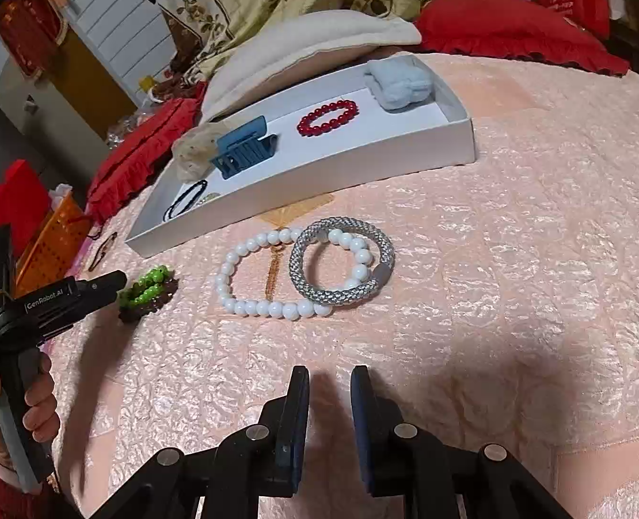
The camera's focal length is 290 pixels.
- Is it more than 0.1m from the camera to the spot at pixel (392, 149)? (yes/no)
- Yes.
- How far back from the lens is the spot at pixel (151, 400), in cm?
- ~16.6cm.
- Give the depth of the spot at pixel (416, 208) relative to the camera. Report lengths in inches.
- ~6.7in.
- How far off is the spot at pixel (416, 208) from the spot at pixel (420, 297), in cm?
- ~6.2cm.
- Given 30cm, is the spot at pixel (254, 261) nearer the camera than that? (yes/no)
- Yes.
